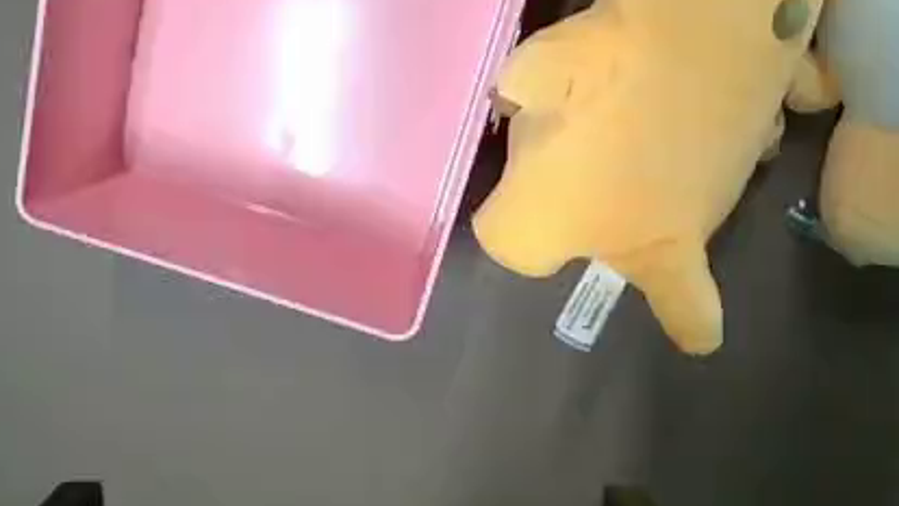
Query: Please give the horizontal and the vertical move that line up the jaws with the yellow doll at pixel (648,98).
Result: 11.9 cm right, 7.9 cm up
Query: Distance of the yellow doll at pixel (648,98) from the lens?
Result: 39.5 cm
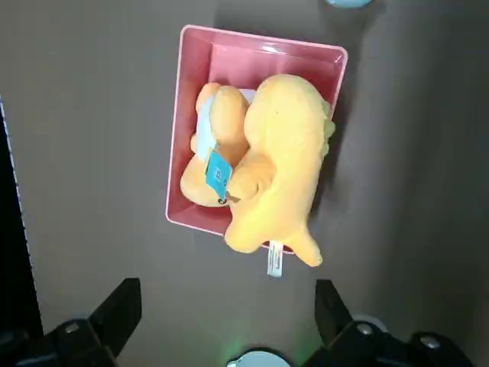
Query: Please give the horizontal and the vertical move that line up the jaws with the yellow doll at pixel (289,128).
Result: 5.9 cm right, 9.7 cm up
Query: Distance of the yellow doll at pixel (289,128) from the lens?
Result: 37.3 cm
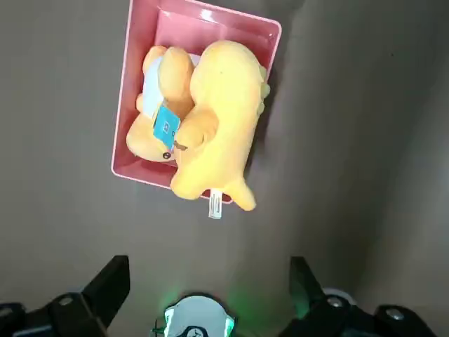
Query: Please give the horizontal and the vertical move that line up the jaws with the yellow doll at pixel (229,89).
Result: 1.0 cm right, 13.9 cm up
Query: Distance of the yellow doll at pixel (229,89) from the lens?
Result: 39.2 cm
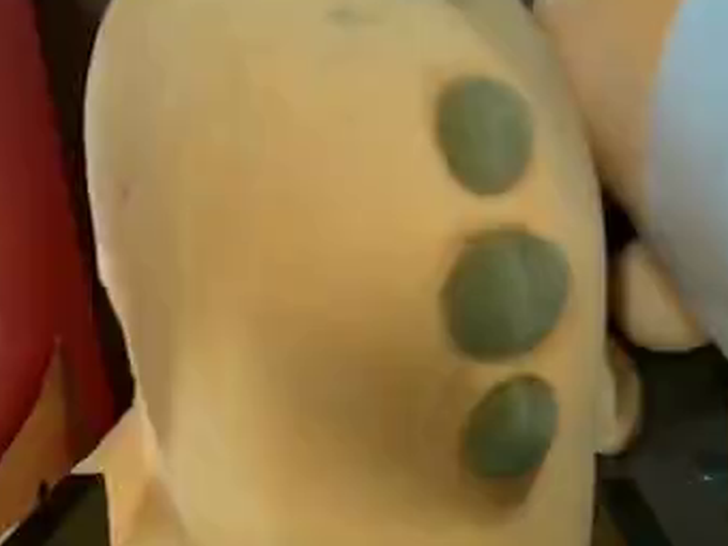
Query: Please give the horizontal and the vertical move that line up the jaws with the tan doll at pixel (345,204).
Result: 0.0 cm left, 5.6 cm up
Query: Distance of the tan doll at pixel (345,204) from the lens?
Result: 13.6 cm
